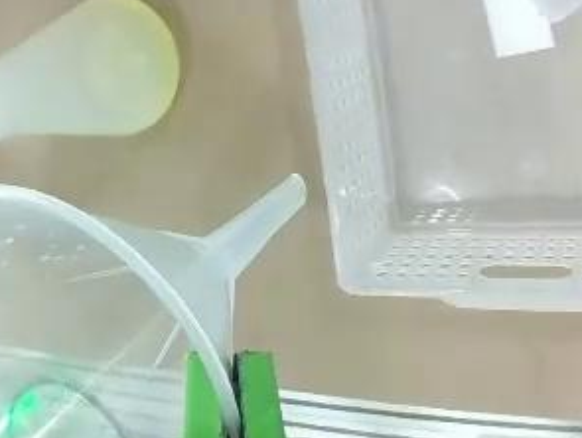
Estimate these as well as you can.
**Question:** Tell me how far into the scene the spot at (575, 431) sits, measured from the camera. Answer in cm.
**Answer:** 62

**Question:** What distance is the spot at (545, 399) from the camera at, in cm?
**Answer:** 47

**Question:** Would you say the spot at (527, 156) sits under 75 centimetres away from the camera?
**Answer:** Yes.

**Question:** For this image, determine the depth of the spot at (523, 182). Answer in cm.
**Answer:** 43

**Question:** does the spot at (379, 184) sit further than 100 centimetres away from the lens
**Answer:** No.

